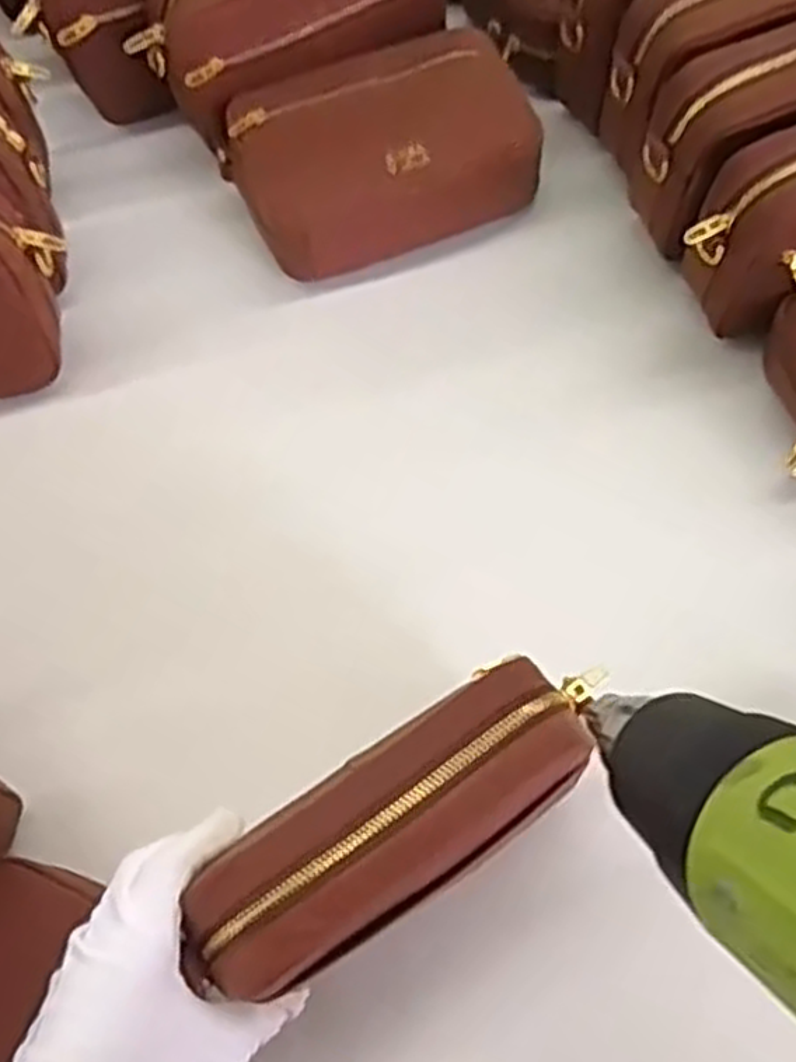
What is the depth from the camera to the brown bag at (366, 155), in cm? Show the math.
Opposite edges: (243, 202), (532, 104)
Physical size parallel to the image plane ≈ 20.1 cm
Apparent size = √((532 − 243)² + (202 − 104)²) = 305 px
Focal length ≈ 1010 px
Depth = focal length × physical size ÷ apparent size = 1010 × 20.1 ÷ 305 = 66.6 cm
